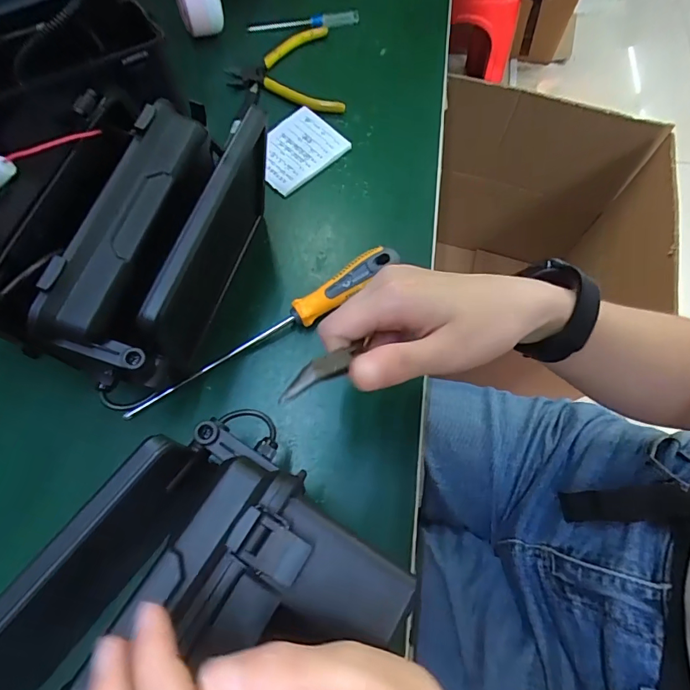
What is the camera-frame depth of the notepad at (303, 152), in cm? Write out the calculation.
Edge pixels: (267, 184), (337, 131)
Physical size parallel to the image plane ≈ 8.5 cm
Apparent size = √((337 - 267)² + (184 - 131)²) = 88 px
Focal length ≈ 440 px
Depth = focal length · physical size / apparent size = 440 · 8.5 / 88 = 42.5 cm
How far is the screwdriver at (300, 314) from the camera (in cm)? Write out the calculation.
Edge pixels: (126, 420), (385, 247)
Physical size parallel to the image plane ≈ 24.0 cm
Apparent size = √((385 - 126)² + (420 - 247)²) = 311 px
Depth = focal length · physical size / apparent size = 440 · 24.0 / 311 = 34.0 cm
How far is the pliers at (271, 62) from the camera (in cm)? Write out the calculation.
Edge pixels: (227, 71), (345, 109)
Physical size parallel to the image plane ≈ 13.1 cm
Apparent size = √((345 - 227)² + (109 - 71)²) = 124 px
Depth = focal length · physical size / apparent size = 440 · 13.1 / 124 = 46.5 cm
